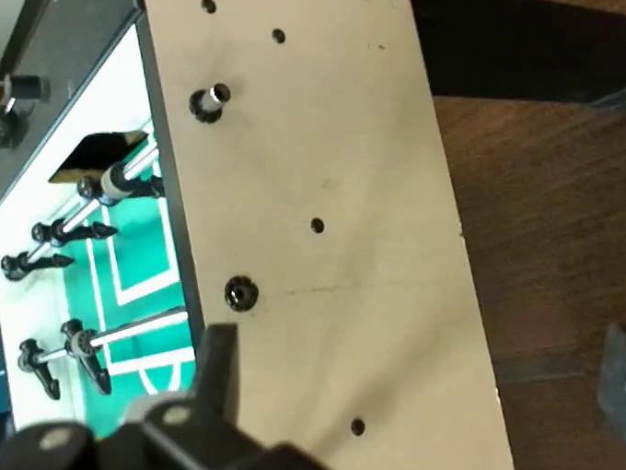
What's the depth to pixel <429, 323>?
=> 60.4cm.
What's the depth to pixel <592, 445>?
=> 107.4cm.
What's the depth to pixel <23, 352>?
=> 94.2cm.
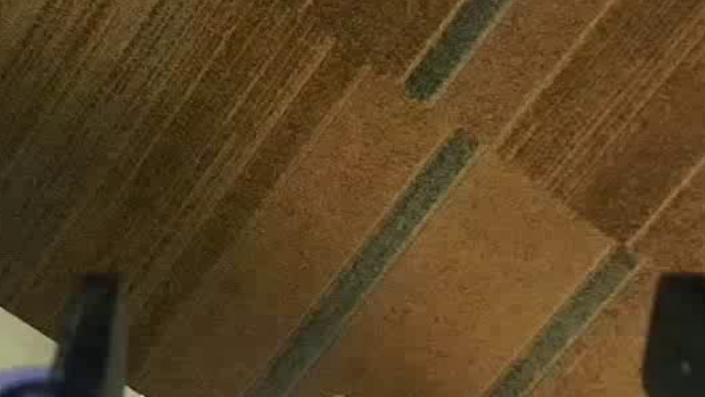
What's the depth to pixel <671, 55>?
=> 134.2cm.
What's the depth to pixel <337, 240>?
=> 135.2cm.
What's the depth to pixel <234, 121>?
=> 127.3cm.
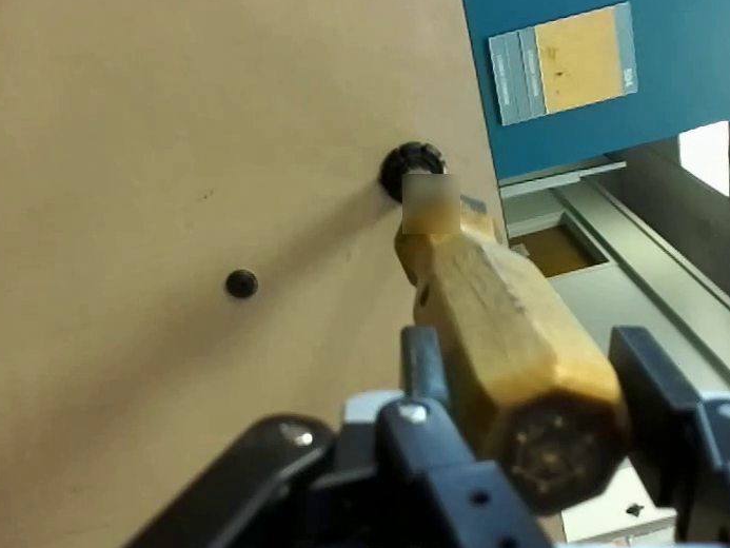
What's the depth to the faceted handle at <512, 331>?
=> 15.8cm.
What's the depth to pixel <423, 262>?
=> 21.7cm.
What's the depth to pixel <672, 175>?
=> 396.0cm.
